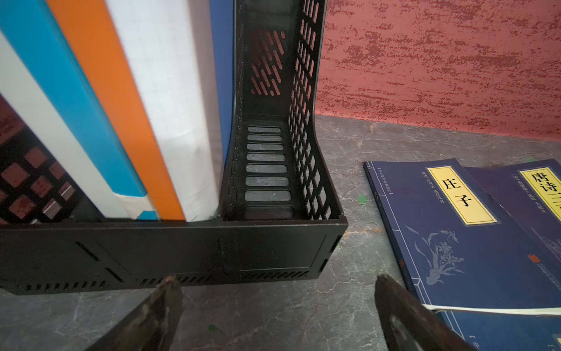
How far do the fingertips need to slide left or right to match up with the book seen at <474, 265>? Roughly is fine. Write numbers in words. right: nineteen centimetres
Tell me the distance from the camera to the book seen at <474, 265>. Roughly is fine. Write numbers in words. nineteen centimetres
